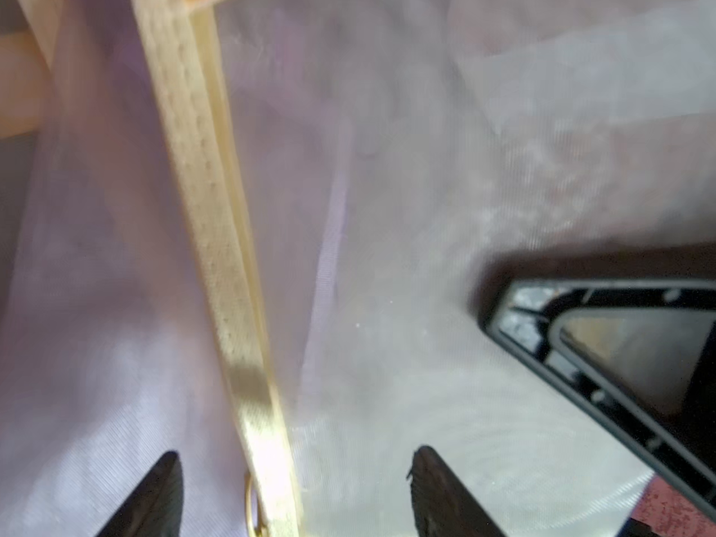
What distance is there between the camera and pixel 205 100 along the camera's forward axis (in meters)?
0.068

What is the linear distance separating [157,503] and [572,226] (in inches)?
3.81

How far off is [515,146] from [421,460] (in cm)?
6.8

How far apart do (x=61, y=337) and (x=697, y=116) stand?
15.0 cm

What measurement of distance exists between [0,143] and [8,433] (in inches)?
2.81

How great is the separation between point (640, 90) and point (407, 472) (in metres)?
0.123

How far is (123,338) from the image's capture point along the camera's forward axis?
111mm

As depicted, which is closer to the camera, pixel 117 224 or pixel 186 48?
pixel 186 48

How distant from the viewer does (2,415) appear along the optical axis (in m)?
0.088

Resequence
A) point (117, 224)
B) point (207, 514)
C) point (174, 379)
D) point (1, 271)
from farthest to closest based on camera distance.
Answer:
point (207, 514) > point (174, 379) > point (117, 224) > point (1, 271)

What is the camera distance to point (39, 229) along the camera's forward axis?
8.8 cm

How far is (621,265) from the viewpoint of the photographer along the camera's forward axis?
3.57 inches

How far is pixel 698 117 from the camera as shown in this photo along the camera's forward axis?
0.074 m

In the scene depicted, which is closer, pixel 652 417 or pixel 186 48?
pixel 186 48

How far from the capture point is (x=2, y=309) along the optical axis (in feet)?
0.276

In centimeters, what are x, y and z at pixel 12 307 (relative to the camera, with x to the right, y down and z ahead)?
(-9.0, 1.0, 8.6)

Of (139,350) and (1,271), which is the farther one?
(139,350)

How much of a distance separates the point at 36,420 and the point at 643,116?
0.508 feet

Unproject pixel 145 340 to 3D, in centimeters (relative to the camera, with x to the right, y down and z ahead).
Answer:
(-7.1, 2.2, 11.7)

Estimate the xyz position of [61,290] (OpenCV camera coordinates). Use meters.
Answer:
(-0.083, 0.006, 0.095)

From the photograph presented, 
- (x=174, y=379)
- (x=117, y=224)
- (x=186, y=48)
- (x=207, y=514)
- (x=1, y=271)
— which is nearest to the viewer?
(x=186, y=48)

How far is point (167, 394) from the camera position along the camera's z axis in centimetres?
12.7

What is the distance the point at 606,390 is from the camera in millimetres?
97
